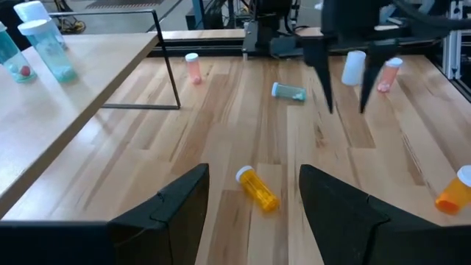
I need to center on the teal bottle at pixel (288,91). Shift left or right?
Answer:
Confirmed: right.
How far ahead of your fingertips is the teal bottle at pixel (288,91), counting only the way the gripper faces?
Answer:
About 0.353 m along the axis.
